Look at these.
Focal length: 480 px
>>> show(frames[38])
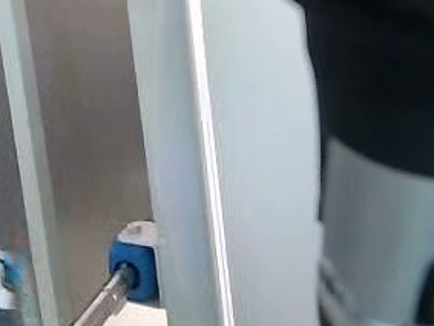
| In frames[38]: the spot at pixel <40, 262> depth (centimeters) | 62.6 |
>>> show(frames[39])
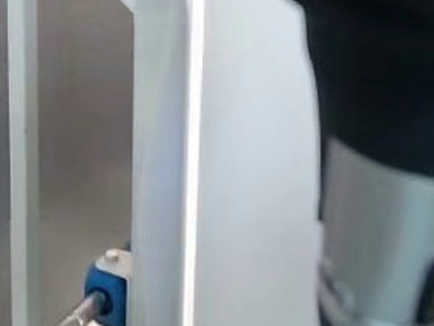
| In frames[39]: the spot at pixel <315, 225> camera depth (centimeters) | 33.2 |
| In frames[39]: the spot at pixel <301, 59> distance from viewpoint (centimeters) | 31.4 |
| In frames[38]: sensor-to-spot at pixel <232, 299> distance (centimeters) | 34.0 |
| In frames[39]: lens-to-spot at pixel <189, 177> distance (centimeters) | 34.6 |
